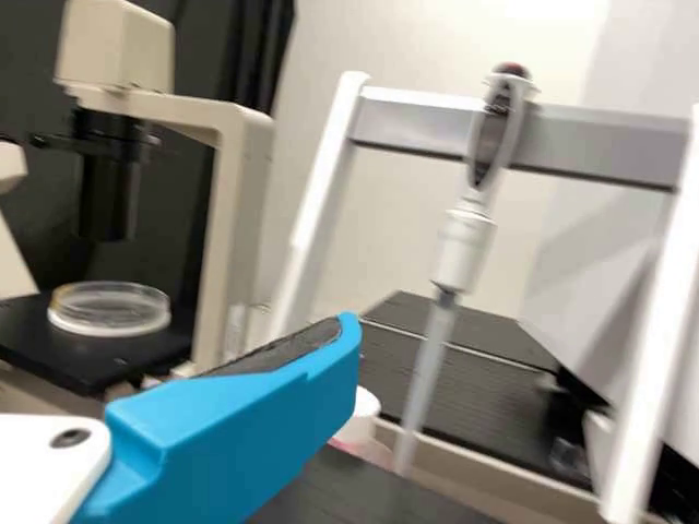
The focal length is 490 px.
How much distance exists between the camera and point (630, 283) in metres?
0.391

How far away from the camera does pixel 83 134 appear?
15.42 inches

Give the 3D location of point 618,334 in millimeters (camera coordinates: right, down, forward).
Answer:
(216, 59, 397)

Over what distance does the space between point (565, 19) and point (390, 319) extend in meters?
0.803

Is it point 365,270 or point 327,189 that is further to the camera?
point 365,270

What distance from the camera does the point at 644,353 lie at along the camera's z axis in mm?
320

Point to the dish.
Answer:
(108, 308)

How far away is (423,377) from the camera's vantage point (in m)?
0.362

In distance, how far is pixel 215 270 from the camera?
36.6 centimetres

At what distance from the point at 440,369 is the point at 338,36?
0.992 metres

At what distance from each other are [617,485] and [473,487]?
10.4 cm

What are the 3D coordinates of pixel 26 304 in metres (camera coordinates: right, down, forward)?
(-0.292, 0.038, 0.448)

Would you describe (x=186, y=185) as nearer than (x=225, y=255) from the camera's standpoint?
No

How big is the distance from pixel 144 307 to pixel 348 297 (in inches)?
31.47

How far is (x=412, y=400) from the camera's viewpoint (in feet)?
1.211

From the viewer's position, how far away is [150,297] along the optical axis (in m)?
0.471

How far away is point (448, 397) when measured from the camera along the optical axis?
47.0cm
